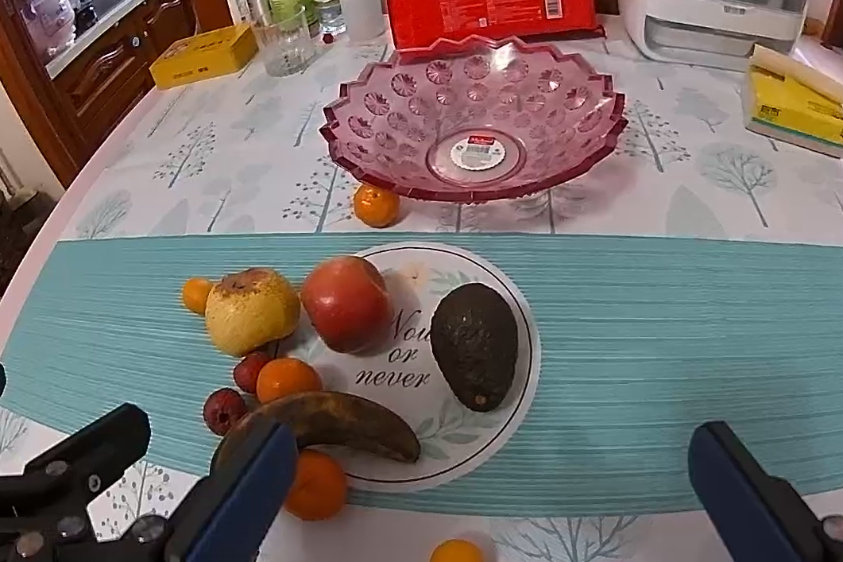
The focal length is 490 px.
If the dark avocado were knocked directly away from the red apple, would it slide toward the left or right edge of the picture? Right
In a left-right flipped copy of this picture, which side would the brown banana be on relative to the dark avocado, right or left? Right
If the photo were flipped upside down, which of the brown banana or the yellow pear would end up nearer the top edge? The brown banana
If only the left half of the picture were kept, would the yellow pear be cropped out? No
